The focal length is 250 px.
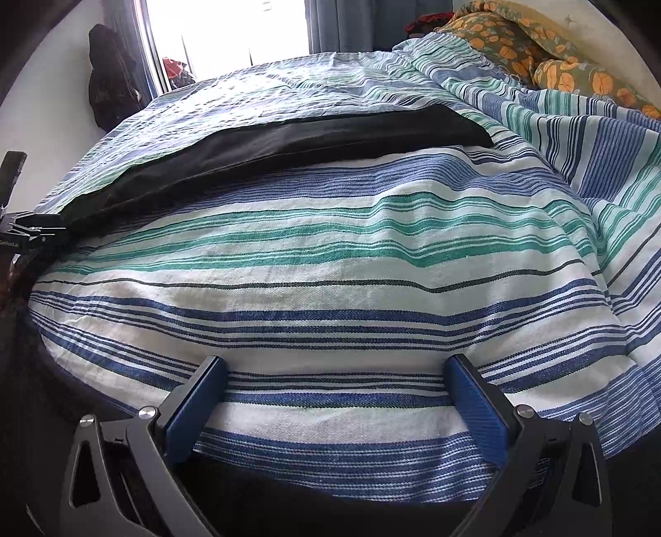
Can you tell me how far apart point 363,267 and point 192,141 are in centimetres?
38.9

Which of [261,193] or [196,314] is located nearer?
[196,314]

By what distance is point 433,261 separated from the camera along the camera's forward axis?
4.11 inches

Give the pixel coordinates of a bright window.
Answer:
[227, 32]

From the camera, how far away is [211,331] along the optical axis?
101 mm

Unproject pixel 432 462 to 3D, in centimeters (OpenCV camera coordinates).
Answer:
(3.2, 5.8, 6.3)

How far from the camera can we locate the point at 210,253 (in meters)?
0.135

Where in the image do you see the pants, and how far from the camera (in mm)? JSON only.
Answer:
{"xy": [288, 140], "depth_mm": 220}

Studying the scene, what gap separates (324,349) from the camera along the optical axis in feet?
0.285

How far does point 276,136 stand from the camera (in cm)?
23.9

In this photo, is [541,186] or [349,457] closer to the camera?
[349,457]

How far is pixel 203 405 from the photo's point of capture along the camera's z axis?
0.072 metres

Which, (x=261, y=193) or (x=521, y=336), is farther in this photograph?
(x=261, y=193)

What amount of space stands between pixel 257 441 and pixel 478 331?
0.296 ft

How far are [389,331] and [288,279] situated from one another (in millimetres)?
49

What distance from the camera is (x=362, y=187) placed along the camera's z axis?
166mm

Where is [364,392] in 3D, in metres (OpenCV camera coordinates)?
(0.010, 0.036, 0.078)

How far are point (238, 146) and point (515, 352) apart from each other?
0.983 ft

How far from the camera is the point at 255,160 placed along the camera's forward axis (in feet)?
0.640

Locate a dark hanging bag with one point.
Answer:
[111, 95]
